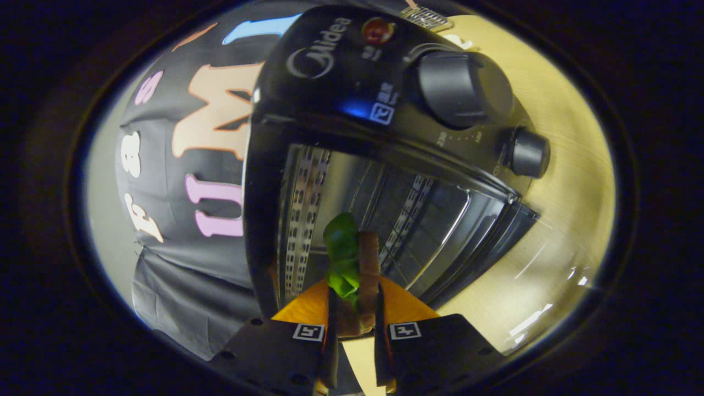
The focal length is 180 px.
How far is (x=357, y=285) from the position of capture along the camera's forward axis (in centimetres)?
10.0

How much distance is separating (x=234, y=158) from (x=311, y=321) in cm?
57.3

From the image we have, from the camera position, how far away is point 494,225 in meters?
0.114

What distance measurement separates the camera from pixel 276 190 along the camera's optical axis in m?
0.059

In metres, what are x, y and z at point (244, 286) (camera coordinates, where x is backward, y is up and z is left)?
(-0.671, -0.459, 0.550)

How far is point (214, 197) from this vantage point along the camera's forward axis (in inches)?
19.00

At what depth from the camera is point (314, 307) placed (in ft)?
0.285

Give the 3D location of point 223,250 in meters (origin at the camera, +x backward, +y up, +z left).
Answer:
(-0.585, -0.219, 0.560)

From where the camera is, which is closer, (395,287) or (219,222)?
(395,287)

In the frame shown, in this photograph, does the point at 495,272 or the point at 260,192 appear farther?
the point at 495,272

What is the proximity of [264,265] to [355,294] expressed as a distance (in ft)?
0.194

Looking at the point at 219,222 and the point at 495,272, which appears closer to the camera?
the point at 495,272

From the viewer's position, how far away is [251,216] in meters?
0.060

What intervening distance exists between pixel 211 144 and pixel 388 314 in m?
0.633

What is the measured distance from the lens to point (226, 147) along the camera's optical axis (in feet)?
1.387

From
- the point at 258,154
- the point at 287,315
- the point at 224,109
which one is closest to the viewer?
the point at 258,154

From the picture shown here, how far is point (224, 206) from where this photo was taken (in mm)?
514

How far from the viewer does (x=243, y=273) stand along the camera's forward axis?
2.132 ft

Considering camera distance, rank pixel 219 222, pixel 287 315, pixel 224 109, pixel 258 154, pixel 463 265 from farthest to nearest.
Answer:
1. pixel 219 222
2. pixel 224 109
3. pixel 463 265
4. pixel 287 315
5. pixel 258 154

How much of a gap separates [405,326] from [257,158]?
0.316 ft

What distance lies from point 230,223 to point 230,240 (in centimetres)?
9.5

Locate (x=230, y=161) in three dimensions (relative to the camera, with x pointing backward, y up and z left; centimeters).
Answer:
(-45.0, 15.8, 39.8)

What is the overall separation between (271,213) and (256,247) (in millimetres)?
22
